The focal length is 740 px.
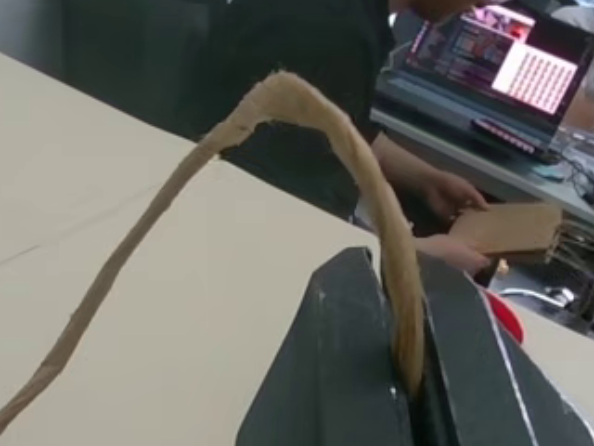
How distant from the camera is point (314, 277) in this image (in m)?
0.079

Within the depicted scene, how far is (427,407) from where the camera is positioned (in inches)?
2.52

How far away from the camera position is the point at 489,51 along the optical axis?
1260mm

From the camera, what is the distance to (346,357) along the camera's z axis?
0.066m

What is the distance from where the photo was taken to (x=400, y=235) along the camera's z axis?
7.3cm

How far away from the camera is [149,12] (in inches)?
36.50

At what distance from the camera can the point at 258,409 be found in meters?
0.072

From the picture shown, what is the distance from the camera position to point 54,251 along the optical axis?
444 millimetres
